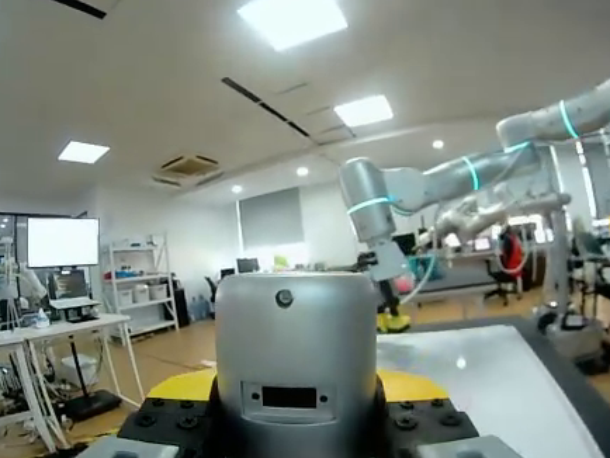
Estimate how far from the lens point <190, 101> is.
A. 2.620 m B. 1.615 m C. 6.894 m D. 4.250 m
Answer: A
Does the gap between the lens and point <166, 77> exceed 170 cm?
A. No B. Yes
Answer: B
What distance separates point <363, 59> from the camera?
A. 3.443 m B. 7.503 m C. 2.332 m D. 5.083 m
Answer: C
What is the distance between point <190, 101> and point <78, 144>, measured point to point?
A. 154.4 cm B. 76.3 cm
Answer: A
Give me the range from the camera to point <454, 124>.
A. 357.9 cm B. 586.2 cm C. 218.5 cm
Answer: A
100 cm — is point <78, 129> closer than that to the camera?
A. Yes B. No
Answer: B
